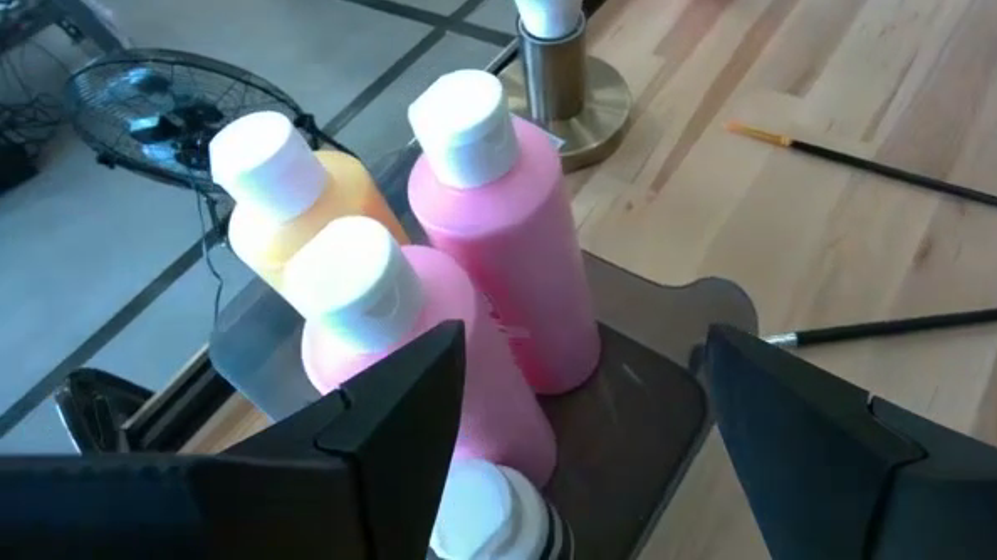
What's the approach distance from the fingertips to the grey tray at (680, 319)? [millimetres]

155 mm

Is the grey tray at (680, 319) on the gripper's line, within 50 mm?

no

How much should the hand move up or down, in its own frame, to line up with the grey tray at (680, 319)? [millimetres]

67 mm down

